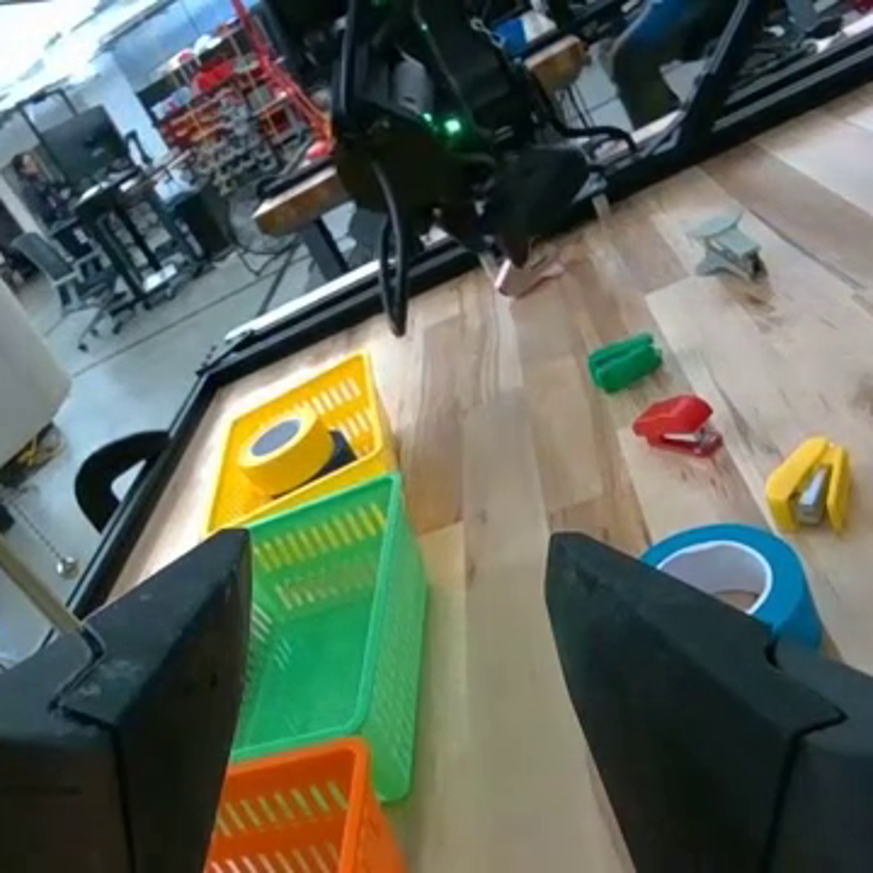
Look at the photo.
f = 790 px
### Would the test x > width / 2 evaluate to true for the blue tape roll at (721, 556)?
Yes.

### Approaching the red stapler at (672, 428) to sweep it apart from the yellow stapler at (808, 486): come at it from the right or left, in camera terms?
Right.

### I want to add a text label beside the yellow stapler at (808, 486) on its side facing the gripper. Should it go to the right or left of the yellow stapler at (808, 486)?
Left.

